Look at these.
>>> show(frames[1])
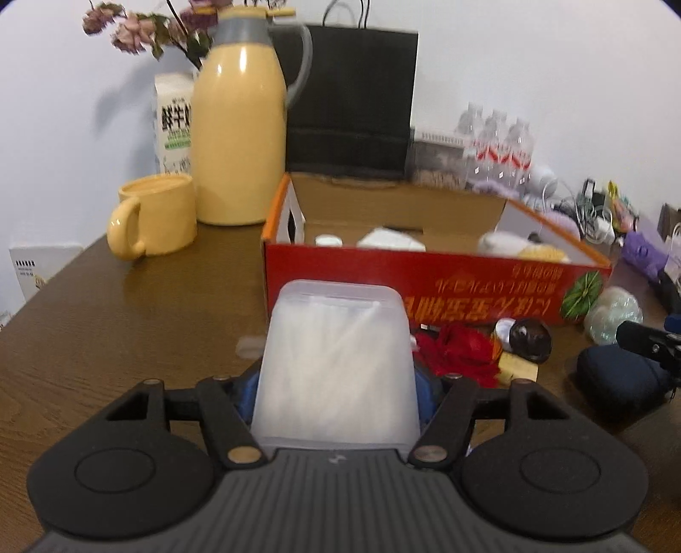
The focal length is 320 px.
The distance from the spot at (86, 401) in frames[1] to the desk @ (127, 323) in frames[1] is 3.4 inches.
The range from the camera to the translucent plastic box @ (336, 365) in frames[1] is 4.1 inches.
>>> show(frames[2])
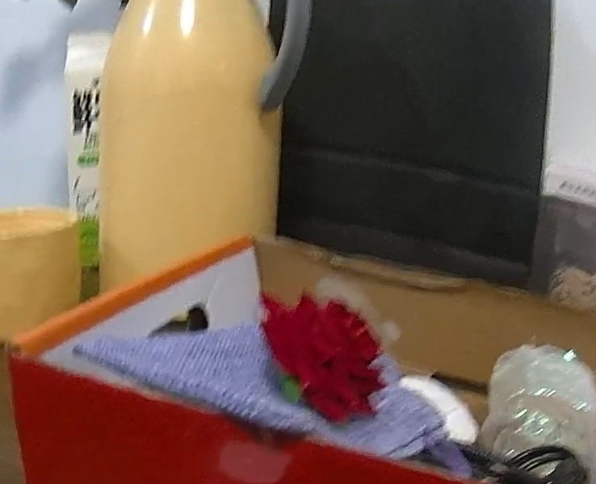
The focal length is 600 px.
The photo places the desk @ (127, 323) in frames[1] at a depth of 8.7 inches.
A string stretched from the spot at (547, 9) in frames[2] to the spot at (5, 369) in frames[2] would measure 19.0 inches.
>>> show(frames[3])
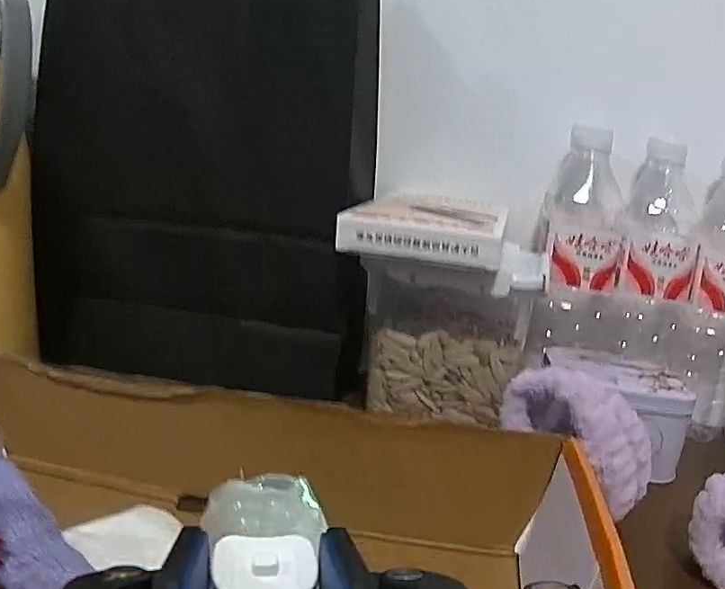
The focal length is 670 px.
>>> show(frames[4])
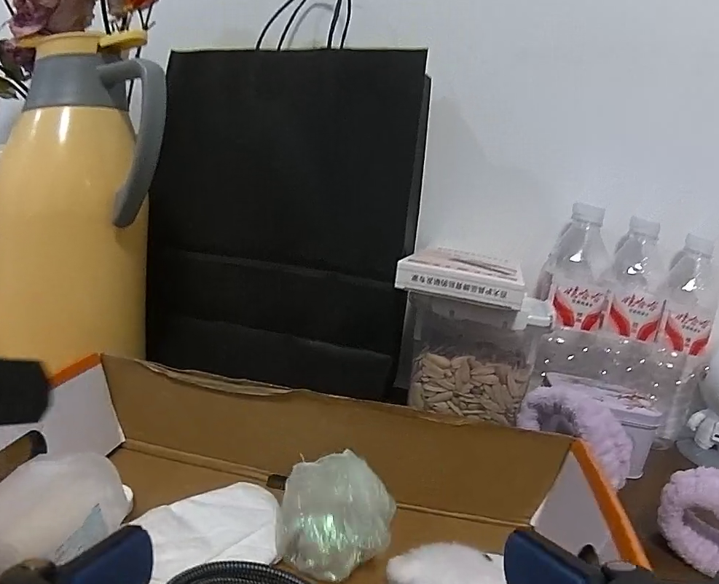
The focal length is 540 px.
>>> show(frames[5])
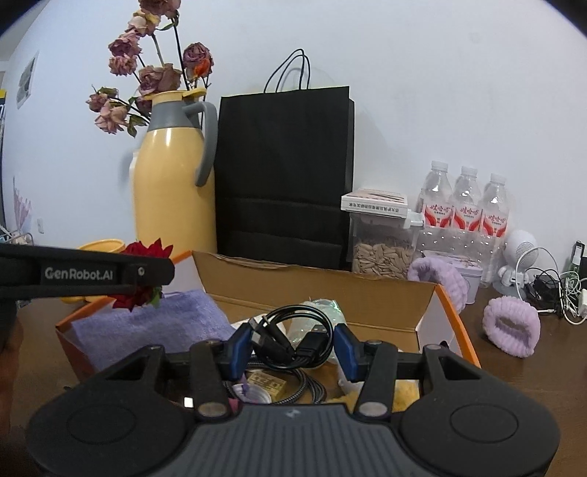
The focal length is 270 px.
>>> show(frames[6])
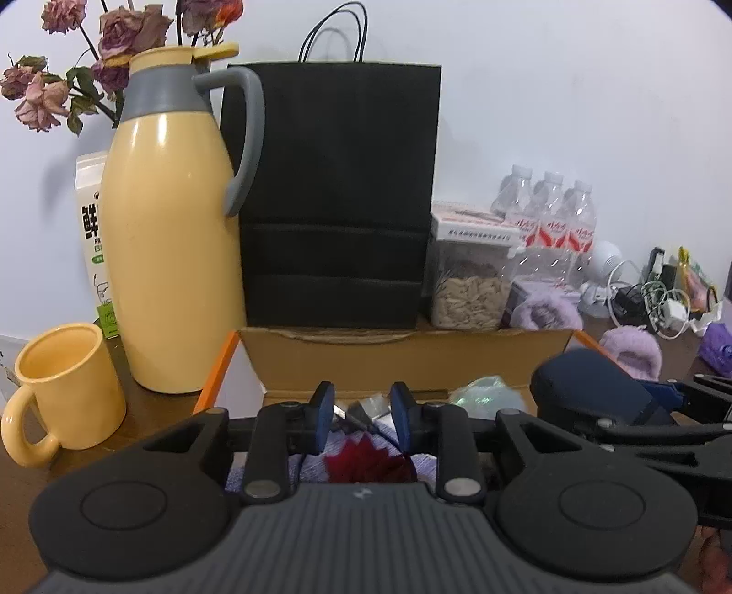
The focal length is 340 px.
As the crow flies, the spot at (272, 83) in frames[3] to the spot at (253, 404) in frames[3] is 8.9 inches.
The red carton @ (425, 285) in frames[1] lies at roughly 8.6 inches from the camera.
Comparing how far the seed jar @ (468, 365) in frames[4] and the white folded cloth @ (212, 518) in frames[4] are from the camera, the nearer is the white folded cloth.
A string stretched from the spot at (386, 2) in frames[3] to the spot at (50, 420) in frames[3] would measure 16.0 inches.
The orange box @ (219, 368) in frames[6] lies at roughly 8.6 inches from the camera.
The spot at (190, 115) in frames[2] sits 16.2 inches from the camera.
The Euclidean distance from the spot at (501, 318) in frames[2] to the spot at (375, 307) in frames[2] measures 3.2 inches.
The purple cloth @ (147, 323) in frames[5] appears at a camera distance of 8.2 inches.
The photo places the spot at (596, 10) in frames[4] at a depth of 19.3 inches.
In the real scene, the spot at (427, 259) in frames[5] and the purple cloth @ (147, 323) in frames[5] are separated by 13.5 inches, point to point.
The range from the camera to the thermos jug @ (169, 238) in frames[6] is 9.3 inches.
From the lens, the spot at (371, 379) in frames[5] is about 2.8 inches away.
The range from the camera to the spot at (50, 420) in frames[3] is 13.3 inches.
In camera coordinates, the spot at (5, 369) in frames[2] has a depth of 13.0 inches.
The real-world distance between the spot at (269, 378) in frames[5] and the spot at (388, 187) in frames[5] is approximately 17.1 inches.
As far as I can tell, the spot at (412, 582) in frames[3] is 3.7 inches from the camera.
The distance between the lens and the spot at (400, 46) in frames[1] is 16.5 inches.
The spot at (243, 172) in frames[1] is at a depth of 15.1 inches.
